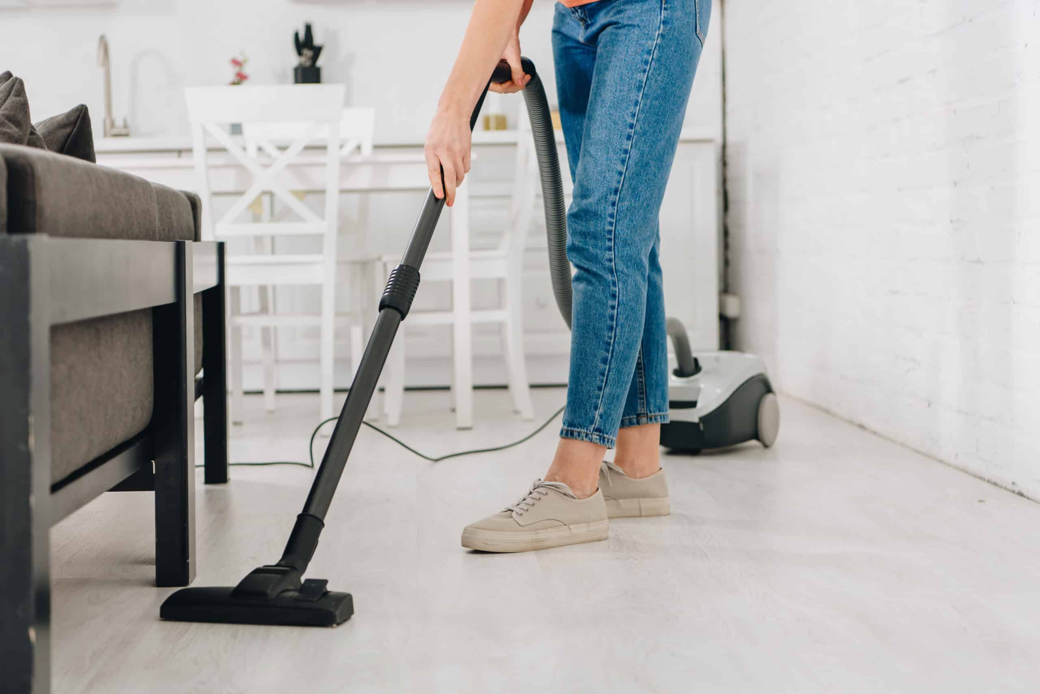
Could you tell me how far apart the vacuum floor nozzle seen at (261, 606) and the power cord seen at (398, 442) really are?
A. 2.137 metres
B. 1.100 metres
B

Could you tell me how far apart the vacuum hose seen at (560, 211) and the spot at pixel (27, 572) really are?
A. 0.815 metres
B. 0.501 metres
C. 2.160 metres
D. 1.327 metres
D

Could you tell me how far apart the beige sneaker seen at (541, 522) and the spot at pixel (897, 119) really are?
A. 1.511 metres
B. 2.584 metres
A

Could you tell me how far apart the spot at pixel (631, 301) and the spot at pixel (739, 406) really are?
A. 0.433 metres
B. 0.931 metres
B

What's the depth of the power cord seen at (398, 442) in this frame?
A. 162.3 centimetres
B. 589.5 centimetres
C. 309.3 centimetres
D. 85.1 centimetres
C

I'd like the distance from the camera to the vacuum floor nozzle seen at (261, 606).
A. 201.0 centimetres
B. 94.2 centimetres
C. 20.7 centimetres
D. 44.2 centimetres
A

